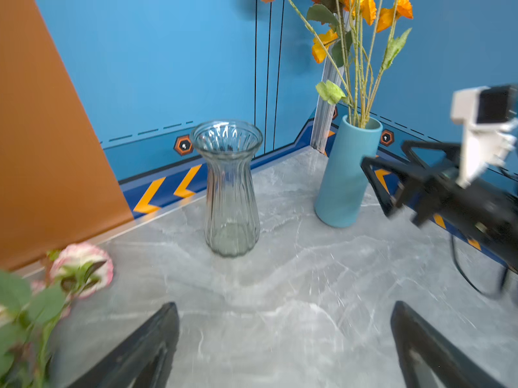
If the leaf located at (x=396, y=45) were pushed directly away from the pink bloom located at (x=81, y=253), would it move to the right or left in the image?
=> Right.
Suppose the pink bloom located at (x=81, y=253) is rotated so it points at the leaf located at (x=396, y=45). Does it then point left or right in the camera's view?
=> Right.
